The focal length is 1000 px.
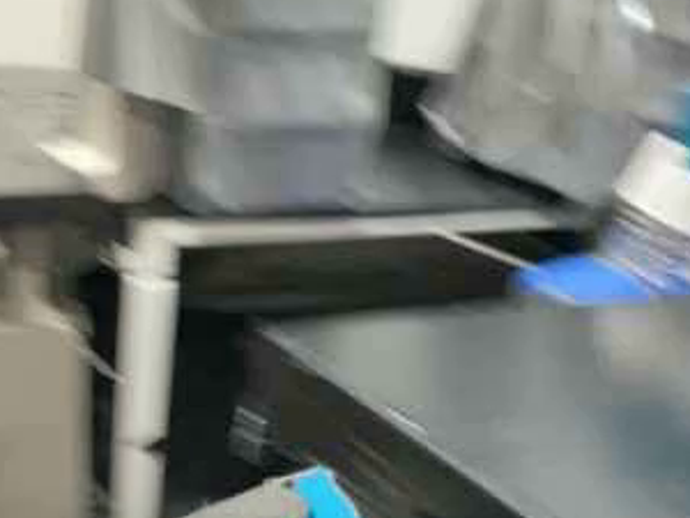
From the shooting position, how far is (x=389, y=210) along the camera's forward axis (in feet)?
1.487

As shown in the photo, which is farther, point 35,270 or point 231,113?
point 231,113

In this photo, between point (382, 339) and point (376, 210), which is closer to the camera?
point (382, 339)

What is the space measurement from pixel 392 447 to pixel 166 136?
0.193m

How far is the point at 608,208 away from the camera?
0.494 meters

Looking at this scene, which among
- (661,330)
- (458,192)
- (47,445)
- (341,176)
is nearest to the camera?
(661,330)

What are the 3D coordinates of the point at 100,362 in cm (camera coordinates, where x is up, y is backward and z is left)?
(-4.3, -41.5, 10.3)

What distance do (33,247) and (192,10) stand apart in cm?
10.4

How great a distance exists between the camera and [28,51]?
934 mm

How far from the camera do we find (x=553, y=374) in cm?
28.1

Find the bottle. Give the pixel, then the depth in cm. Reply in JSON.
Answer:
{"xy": [668, 233], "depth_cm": 41.0}

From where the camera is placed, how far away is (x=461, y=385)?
0.264m

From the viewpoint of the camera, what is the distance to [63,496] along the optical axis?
14.81 inches

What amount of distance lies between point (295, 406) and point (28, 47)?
758 mm

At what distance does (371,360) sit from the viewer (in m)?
0.274

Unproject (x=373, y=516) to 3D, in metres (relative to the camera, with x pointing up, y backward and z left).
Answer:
(-0.063, -0.245, -0.007)

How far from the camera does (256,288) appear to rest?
756 millimetres
